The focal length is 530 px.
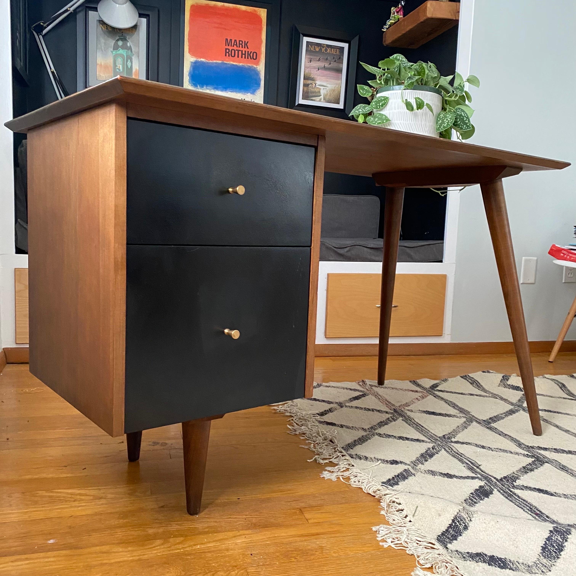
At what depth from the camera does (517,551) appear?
0.82 metres

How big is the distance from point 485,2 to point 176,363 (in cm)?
216

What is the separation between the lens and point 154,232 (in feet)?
2.35

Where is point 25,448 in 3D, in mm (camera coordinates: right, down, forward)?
(-570, 348, 1141)

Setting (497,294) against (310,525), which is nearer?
(310,525)

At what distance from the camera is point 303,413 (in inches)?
55.3

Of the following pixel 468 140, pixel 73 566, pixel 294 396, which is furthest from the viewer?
pixel 468 140

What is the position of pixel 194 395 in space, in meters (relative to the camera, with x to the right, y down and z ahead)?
(-0.14, 0.16, 0.78)

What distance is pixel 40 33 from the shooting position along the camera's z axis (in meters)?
2.24

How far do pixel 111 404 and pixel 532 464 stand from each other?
3.03 ft

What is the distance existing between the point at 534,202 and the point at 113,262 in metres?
2.16

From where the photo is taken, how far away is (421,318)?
2244mm

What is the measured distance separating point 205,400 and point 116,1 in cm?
216

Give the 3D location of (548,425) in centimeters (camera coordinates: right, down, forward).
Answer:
(70, 37, 141)

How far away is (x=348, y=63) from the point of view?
2.69m

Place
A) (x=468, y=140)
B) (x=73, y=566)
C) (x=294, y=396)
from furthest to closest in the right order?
(x=468, y=140)
(x=294, y=396)
(x=73, y=566)

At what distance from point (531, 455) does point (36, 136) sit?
1214 mm

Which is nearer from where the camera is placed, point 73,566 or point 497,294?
point 73,566

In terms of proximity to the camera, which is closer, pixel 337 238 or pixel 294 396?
pixel 294 396

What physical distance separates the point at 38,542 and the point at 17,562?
5 centimetres

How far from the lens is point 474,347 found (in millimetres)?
2336

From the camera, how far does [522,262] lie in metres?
2.37

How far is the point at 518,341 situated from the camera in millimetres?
1302
